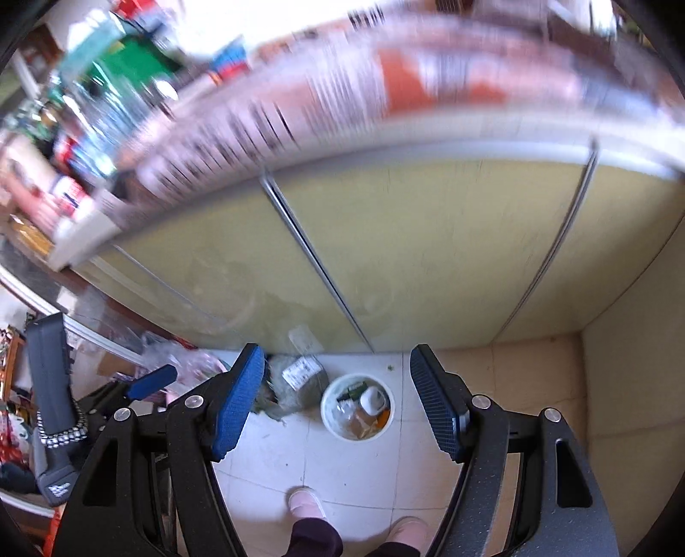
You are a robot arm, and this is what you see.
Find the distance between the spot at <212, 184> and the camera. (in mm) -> approximately 203 millimeters
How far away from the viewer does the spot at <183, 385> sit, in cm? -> approximately 72.1 centimeters
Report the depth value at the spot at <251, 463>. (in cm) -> approximately 72.2 centimeters
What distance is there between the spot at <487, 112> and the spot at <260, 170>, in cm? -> approximately 17.8 centimeters
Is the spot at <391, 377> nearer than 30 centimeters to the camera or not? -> nope
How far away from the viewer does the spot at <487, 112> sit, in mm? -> approximately 122 millimeters
